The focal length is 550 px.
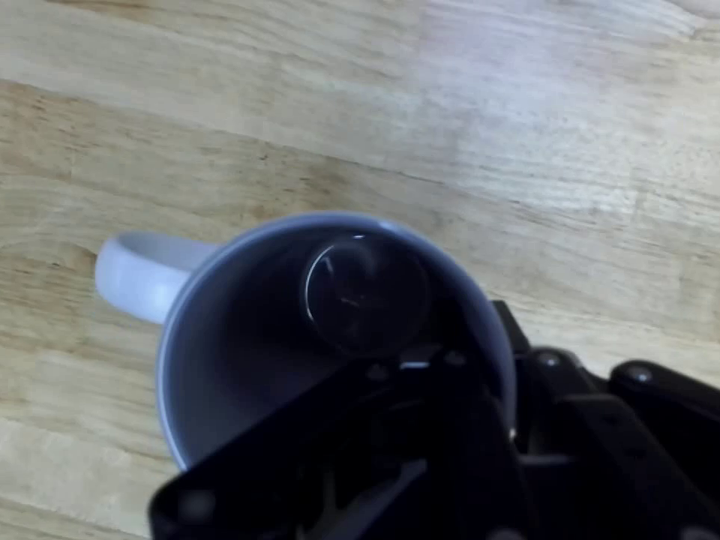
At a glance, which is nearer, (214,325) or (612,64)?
(214,325)

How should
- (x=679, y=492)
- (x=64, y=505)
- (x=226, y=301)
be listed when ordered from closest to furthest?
(x=679, y=492), (x=226, y=301), (x=64, y=505)

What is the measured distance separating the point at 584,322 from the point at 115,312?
280 mm

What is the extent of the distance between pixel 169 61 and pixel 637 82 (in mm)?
269

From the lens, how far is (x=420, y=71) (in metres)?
0.315

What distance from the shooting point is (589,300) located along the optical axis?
313 mm

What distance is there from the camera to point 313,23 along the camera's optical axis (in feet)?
1.048

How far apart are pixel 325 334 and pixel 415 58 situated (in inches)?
6.83

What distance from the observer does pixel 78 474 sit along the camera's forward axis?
34.9 centimetres

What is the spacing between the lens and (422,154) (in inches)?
12.51

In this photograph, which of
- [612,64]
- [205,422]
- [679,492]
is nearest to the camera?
[679,492]

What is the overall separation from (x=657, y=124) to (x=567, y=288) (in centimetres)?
10.4

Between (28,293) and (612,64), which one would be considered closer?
(612,64)

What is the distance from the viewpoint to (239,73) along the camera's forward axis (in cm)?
32.5

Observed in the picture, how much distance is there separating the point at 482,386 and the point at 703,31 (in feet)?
0.961

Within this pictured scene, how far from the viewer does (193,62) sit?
1.074 ft

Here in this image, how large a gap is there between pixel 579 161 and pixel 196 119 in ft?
0.733

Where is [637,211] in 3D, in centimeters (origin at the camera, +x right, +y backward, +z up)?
(15.7, -30.8, 3.3)

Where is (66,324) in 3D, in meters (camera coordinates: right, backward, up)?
(-0.181, -0.344, -0.034)

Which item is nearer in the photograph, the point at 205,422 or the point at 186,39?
the point at 205,422

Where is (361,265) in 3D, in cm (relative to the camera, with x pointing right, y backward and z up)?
(0.1, -23.9, 0.2)

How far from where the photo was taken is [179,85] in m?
0.329

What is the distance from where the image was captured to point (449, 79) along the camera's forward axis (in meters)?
0.314
